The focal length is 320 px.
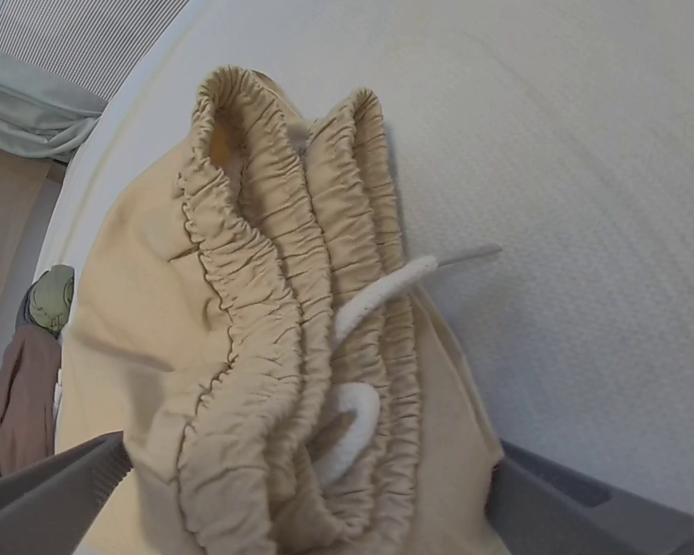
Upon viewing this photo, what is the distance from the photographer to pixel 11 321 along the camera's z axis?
0.62m

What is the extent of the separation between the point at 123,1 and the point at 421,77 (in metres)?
1.28

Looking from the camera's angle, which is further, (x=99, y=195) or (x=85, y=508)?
(x=99, y=195)

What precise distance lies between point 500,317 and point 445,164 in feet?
0.18

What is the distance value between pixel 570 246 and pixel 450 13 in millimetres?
120

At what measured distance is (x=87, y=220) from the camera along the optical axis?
16.10 inches

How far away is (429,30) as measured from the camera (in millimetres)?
128

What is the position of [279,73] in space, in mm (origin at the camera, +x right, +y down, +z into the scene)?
(-41, -136, 191)

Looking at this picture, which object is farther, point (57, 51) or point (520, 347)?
point (57, 51)

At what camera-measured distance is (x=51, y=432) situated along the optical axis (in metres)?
0.27

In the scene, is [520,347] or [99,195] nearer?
[520,347]

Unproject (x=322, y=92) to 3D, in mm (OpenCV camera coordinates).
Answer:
(-10, -97, 157)

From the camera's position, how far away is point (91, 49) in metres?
0.78

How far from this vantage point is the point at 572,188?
8.3 centimetres

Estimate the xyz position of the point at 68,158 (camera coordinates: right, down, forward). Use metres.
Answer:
(-1.077, -0.480, 0.938)

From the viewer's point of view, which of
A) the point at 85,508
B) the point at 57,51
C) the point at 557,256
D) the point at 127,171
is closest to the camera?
the point at 85,508

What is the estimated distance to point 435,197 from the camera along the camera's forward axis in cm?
10.7

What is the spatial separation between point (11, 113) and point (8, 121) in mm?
35

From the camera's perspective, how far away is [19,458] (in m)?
0.26

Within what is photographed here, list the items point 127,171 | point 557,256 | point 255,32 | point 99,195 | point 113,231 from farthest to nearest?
point 99,195 > point 127,171 > point 255,32 > point 113,231 > point 557,256

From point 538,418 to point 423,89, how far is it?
12.1 centimetres

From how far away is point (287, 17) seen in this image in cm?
21.8

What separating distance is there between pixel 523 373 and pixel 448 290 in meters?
0.03
